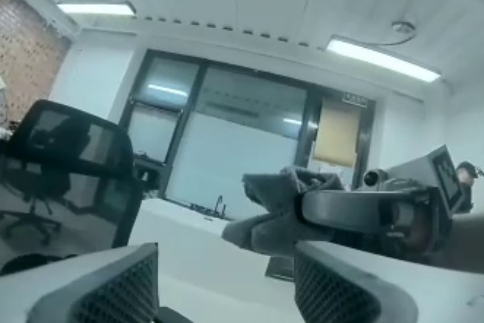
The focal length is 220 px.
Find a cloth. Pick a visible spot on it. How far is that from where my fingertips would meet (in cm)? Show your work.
Where the fingertips would meet: pixel (242, 239), depth ≈ 11.0 cm
Cloth: pixel (272, 233), depth ≈ 15.3 cm
Forward = object depth − fingertip depth = 15.3 − 11.0 = 4.3 cm
Right of the fingertips ≈ 2.6 cm
Down from the fingertips ≈ 1.7 cm
Straight-line distance = √(forward² + right² + down²) = √(4.3² + 2.6² + 1.7²) = 5.3 cm
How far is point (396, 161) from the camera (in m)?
2.377
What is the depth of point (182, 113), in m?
3.144
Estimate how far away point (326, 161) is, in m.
2.799
